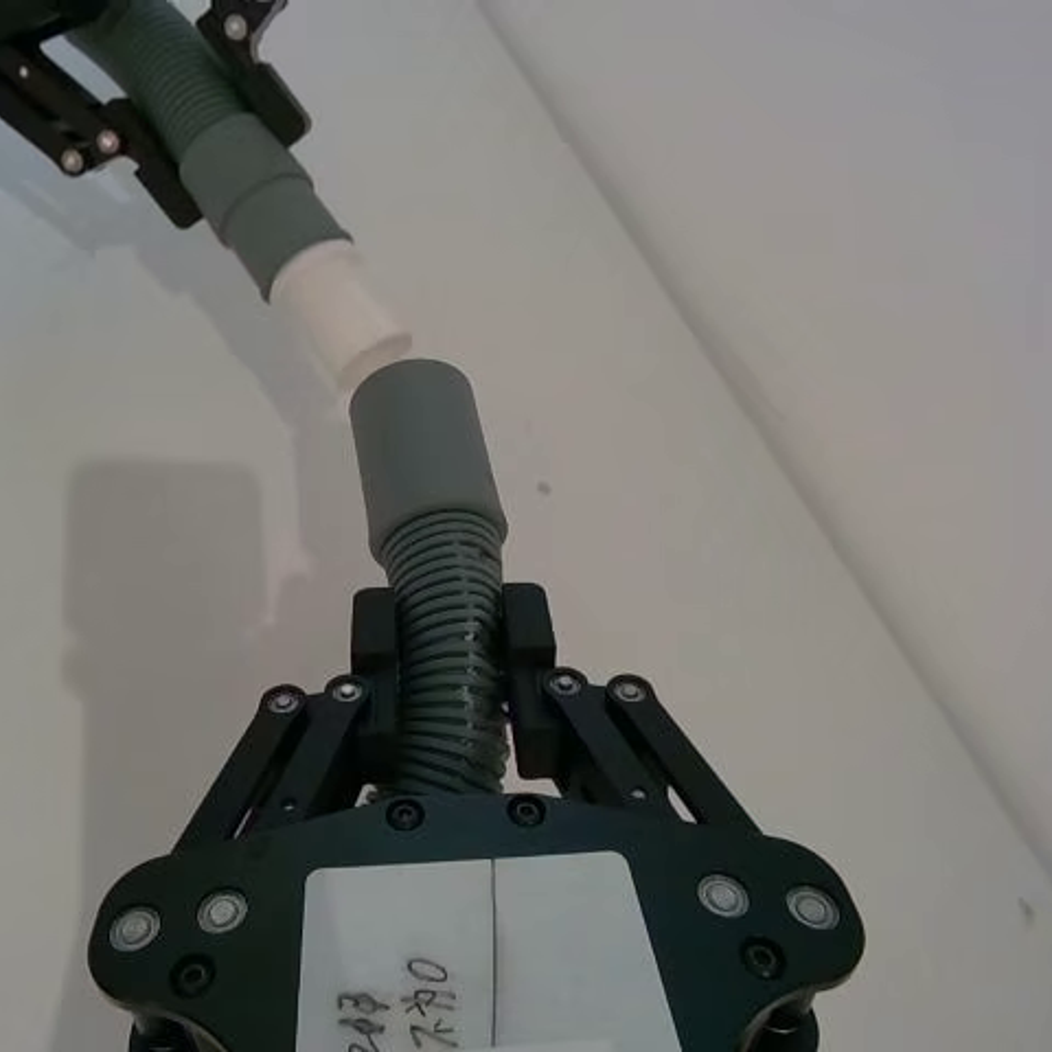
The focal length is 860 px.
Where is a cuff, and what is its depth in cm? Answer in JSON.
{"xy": [417, 450], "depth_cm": 17.7}
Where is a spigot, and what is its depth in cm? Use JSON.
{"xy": [336, 307], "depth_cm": 18.4}
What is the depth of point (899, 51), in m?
0.390
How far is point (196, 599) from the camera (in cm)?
27.0
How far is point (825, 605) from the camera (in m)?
0.417
